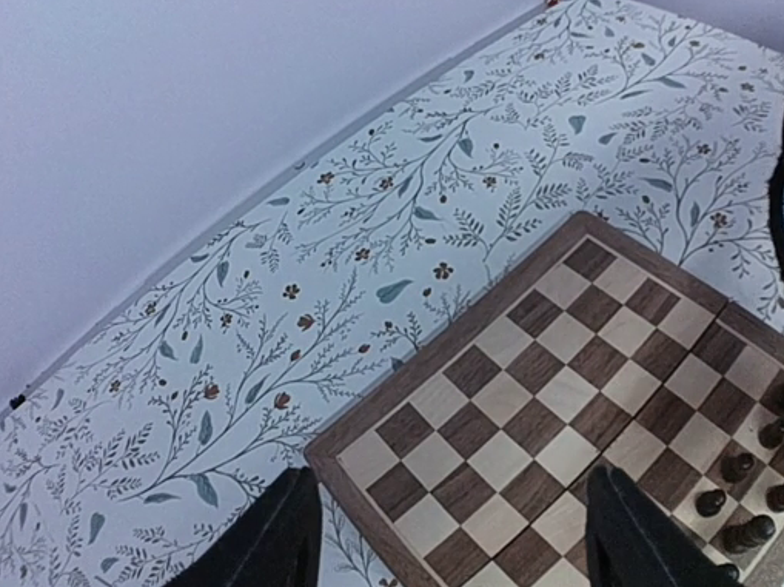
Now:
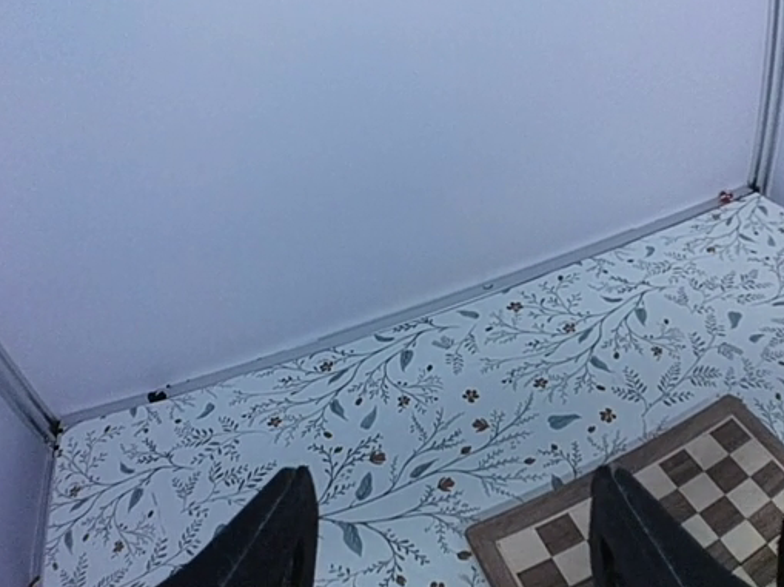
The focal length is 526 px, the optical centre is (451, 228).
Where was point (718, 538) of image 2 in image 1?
[598, 391]
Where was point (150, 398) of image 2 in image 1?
[12, 405]
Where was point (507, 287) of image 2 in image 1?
[316, 159]
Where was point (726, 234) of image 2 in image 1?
[555, 37]
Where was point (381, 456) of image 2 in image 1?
[214, 389]
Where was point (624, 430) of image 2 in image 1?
[465, 283]
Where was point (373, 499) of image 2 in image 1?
[216, 440]
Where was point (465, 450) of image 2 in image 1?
[295, 356]
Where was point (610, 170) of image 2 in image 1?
[399, 0]
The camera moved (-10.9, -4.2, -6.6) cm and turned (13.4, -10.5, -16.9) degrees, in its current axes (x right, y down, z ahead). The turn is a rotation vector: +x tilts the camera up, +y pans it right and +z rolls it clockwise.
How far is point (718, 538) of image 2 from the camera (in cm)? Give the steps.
Match in image 1: (598, 391)
Lens distortion: too large to triangulate
Depth by eye ≈ 33.0 cm
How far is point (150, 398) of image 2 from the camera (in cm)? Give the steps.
Match in image 1: (12, 405)
Lens distortion: too large to triangulate
Depth by eye ≈ 55.4 cm
